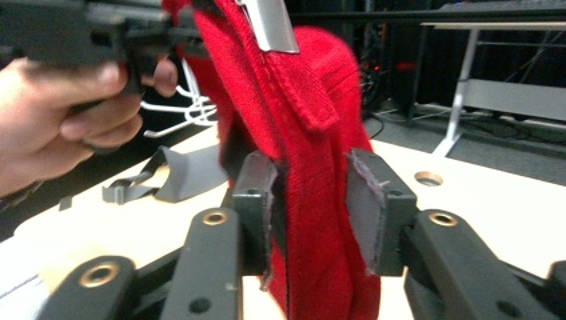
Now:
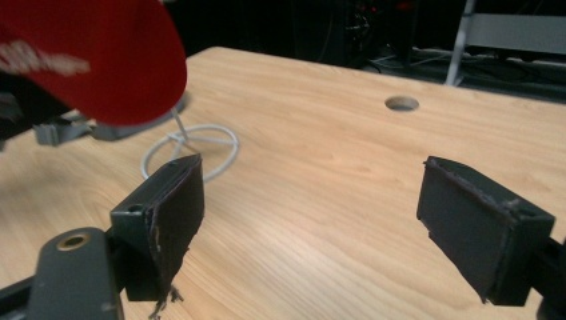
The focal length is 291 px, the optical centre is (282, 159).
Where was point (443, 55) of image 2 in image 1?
[443, 111]
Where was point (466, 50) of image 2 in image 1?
[463, 108]
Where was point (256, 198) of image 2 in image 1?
hidden
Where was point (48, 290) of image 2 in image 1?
on the gripper
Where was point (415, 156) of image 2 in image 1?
hidden
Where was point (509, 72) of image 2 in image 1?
[503, 130]
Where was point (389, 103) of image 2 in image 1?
[417, 176]
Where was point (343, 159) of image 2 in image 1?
hidden
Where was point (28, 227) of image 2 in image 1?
hidden
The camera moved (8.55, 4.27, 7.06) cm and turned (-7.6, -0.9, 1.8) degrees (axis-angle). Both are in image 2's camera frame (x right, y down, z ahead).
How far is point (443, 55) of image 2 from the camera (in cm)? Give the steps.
Match in image 1: (443, 111)
Lens distortion: small
Without the rotation = (443, 111) rotated by (7.6, 0.9, -1.8) degrees = (452, 64)
Disparity in x = 452 − 443 = 9 px, too small to triangulate
Depth ≈ 192.6 cm
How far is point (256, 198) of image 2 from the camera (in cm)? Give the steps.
Match in image 1: hidden, so can't triangulate
Depth ≈ 33.3 cm
